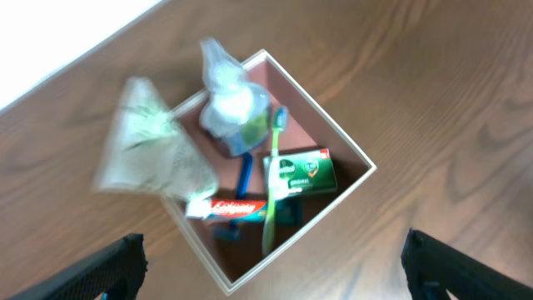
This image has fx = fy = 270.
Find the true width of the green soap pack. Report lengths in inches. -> 2.7 in
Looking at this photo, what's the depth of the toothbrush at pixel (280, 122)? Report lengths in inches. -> 13.8 in
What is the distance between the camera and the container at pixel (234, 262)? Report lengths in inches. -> 13.6 in
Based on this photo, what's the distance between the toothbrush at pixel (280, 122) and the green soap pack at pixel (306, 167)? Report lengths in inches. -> 2.6 in
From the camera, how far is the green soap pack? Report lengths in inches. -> 13.8 in
